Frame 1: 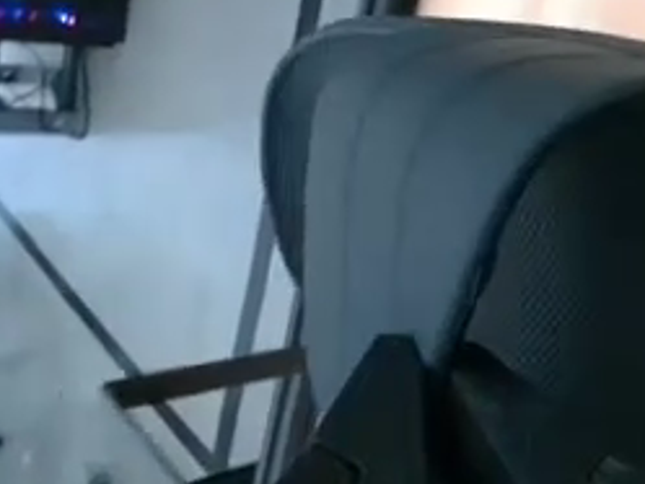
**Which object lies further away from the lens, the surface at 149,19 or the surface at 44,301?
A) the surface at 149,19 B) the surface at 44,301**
B)

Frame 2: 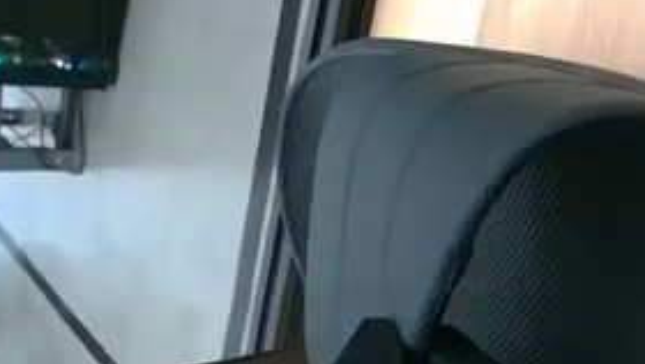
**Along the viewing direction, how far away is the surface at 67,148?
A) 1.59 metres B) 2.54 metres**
B)

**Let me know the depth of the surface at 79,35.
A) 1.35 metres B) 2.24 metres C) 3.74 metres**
B)

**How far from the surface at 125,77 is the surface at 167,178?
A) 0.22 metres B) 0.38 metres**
B)

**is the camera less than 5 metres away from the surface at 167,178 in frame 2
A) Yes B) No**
A)

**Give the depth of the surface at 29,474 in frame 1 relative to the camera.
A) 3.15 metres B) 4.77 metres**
A)

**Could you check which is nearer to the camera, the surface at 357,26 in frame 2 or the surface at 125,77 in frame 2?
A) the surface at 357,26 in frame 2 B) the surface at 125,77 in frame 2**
A)

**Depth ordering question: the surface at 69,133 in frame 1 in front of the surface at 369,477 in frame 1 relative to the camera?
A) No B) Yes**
A)

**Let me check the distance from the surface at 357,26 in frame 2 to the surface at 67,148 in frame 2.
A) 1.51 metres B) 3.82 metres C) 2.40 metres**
C)

